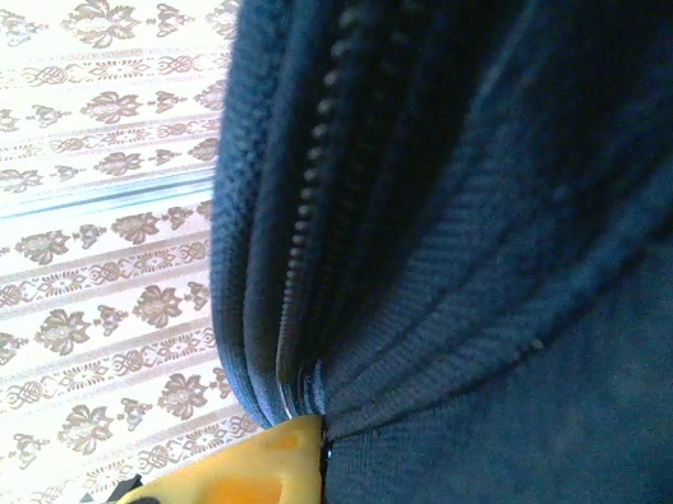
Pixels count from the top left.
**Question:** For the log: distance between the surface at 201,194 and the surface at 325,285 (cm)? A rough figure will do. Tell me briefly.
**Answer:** Best guess: 78 centimeters.

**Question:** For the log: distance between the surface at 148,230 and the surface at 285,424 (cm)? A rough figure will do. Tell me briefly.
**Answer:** Best guess: 77 centimeters.

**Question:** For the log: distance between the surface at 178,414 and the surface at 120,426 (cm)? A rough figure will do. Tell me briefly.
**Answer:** Best guess: 8 centimeters.

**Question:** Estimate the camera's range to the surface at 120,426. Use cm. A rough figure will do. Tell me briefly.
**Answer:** About 69 centimeters from the camera.

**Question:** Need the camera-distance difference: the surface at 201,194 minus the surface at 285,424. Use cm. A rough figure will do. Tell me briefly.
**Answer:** by 73 centimeters

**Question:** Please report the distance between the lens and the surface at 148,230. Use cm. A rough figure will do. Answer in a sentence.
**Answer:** The depth is 79 centimeters.

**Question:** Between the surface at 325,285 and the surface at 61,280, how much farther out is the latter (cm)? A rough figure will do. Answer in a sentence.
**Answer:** The surface at 61,280 sits 65 centimeters further back.

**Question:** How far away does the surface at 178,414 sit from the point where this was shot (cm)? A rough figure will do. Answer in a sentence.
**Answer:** Its depth is about 72 centimeters.

